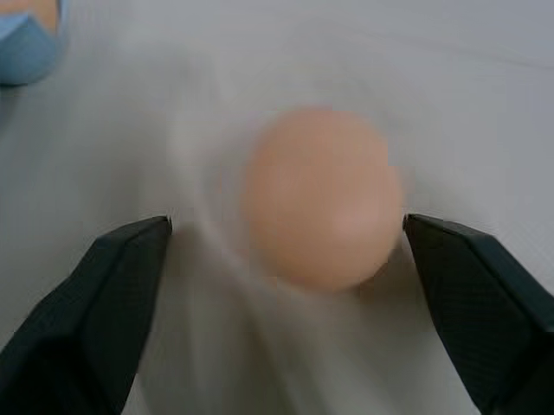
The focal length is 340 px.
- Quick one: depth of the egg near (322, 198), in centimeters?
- About 8.0 cm.
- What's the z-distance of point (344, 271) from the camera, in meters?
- About 0.084 m.
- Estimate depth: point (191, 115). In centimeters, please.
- About 12.9 cm.
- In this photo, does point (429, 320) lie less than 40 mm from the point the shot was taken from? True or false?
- False.
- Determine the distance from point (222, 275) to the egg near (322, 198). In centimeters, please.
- About 3.7 cm.
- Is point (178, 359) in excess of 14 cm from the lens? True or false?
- False.
